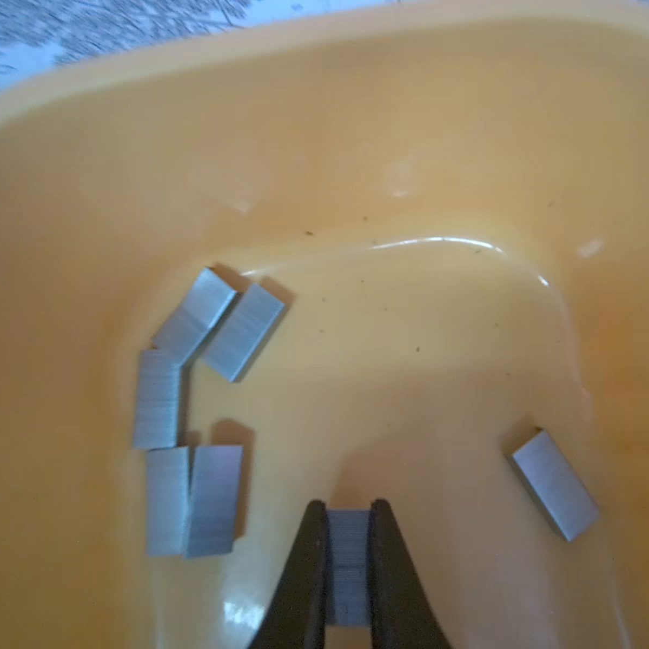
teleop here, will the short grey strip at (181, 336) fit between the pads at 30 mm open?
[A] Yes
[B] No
A
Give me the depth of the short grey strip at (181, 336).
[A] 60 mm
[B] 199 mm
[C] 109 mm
C
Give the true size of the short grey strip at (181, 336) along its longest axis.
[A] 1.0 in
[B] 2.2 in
A
